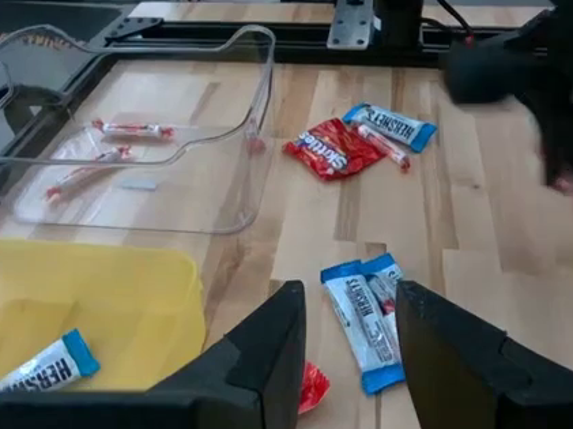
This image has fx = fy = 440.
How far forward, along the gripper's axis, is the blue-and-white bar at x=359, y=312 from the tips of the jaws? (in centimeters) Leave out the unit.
16.5
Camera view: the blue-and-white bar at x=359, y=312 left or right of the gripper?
right
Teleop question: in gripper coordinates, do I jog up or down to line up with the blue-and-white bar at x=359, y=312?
down
